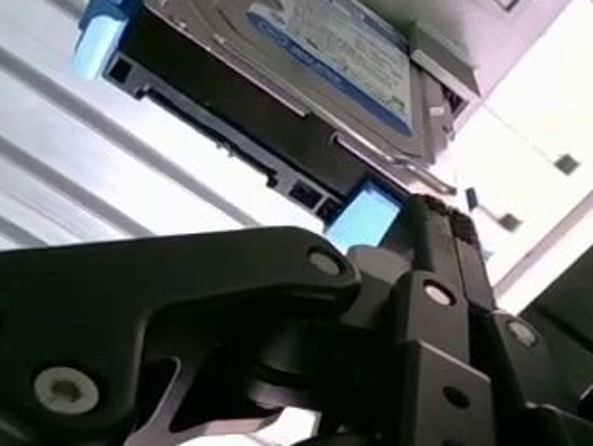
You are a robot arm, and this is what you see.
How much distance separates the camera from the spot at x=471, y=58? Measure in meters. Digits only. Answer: 0.327
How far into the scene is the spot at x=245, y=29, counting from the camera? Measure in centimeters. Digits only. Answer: 20.6
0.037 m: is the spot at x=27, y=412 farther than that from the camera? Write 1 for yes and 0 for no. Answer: 1
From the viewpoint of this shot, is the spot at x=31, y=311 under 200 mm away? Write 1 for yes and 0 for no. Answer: 1
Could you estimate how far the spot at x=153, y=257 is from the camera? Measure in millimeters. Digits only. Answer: 100
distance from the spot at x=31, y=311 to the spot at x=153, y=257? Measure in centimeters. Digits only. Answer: 2.0
